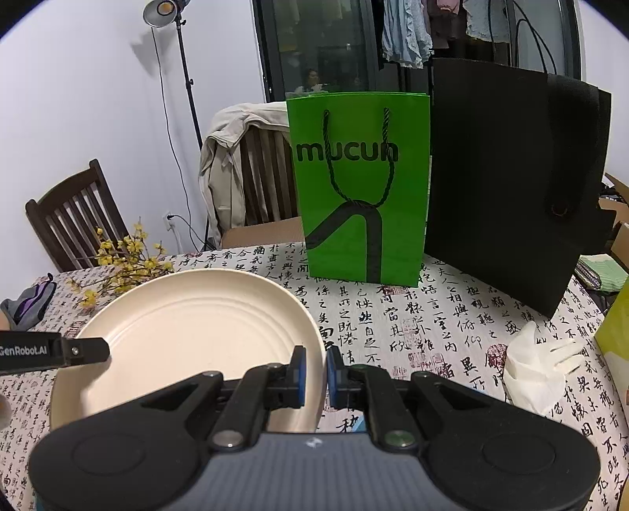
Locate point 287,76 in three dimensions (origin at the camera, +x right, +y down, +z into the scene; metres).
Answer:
(-0.170, -1.288, 1.479)

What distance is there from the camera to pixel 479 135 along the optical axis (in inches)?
12.05

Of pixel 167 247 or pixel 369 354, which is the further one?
pixel 167 247

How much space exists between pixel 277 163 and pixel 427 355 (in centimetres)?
96.3

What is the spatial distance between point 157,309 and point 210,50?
1.68 metres

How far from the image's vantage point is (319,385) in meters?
0.14

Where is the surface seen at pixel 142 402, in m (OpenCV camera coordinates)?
(-0.047, 0.032, 0.064)

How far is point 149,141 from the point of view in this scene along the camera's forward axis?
126.9 centimetres

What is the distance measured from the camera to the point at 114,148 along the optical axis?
100.5cm

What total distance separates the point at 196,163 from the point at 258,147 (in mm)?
693

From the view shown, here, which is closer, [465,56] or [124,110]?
[124,110]

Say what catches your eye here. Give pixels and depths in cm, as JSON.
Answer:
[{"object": "black bag", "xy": [507, 177], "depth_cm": 30.5}, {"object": "white glove", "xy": [539, 366], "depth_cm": 26.4}, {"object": "green paper bag", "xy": [360, 189], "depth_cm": 35.9}]

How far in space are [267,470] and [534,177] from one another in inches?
15.75

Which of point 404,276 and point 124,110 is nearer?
point 404,276

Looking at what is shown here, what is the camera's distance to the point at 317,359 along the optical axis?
153 mm

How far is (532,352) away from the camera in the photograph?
281mm

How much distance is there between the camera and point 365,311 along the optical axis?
1.319 ft

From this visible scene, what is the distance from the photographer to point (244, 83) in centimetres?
136.7
